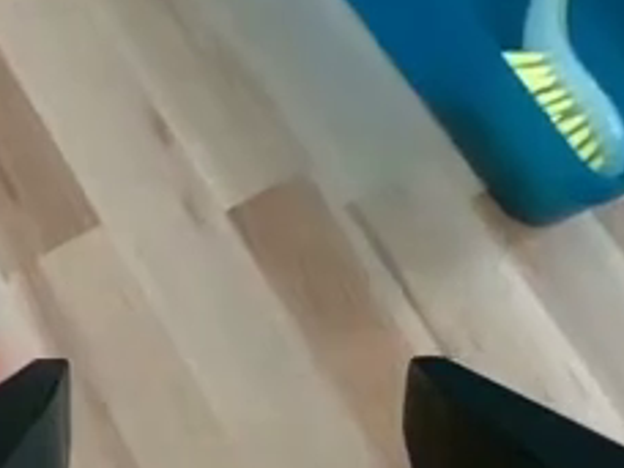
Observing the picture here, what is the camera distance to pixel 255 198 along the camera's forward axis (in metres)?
0.357

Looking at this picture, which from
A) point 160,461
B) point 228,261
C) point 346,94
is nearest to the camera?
point 160,461

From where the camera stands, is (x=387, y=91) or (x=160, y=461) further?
(x=387, y=91)

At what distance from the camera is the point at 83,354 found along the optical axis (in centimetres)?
32.1

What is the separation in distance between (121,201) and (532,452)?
281 millimetres

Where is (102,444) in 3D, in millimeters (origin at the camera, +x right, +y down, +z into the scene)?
(-76, 76, 311)

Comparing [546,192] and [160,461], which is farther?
[546,192]

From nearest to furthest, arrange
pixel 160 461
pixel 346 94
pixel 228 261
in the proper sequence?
pixel 160 461, pixel 228 261, pixel 346 94

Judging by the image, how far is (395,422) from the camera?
339 millimetres

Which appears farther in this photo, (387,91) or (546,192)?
(387,91)

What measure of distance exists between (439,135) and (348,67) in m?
0.048

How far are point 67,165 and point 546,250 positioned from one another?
196 millimetres

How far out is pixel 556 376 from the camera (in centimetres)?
36.0

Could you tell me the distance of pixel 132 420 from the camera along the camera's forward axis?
31.7 cm

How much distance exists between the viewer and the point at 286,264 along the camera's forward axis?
1.150ft

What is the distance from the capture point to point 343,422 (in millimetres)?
334

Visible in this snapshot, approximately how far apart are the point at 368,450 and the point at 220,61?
16.9 cm

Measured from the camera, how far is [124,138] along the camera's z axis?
1.157 ft

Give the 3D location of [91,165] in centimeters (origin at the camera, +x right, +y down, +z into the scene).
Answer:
(-8.8, -2.7, 34.6)

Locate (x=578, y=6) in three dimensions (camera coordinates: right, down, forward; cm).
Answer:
(11.6, -10.1, 41.9)

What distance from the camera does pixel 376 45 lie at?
1.289 feet

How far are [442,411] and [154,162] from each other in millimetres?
271

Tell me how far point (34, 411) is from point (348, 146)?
0.976 ft
